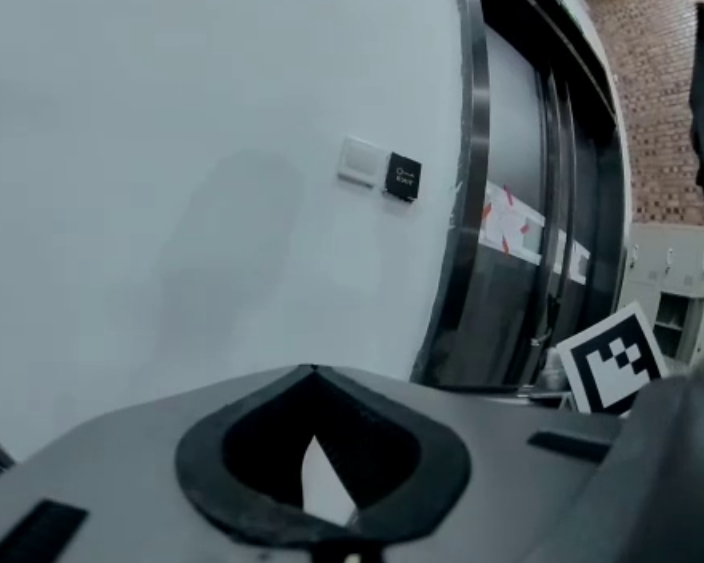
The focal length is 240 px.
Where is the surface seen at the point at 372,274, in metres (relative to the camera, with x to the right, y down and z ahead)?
(0.042, -0.015, 0.512)

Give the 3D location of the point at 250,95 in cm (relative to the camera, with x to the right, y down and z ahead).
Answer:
(-17.5, -34.1, 33.9)

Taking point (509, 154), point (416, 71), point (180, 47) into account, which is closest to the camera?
point (180, 47)

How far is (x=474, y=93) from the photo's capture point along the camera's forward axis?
513 millimetres

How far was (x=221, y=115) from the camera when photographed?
32.7 cm

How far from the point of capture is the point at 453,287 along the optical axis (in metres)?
0.569

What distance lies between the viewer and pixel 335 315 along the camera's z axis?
493 mm

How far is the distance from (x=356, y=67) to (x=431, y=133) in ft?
0.759

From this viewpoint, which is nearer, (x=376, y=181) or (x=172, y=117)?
(x=172, y=117)

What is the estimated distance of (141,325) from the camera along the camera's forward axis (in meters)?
0.333

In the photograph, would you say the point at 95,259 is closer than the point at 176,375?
Yes

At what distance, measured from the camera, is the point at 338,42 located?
0.381 meters

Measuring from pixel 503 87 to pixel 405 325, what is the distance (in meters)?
1.193

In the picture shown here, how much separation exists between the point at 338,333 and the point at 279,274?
6.98 inches

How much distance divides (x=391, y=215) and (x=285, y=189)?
230mm

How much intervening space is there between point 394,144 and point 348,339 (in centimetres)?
43.4

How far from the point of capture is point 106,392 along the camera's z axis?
314 millimetres

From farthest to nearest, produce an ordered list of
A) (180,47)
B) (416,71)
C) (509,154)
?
(509,154)
(416,71)
(180,47)

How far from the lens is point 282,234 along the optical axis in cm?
41.7

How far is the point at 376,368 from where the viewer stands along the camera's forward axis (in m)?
0.562

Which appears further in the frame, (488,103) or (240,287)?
(488,103)

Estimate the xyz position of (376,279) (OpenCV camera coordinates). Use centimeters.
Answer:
(5.3, -0.5, 51.9)

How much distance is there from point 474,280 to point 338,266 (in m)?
0.679
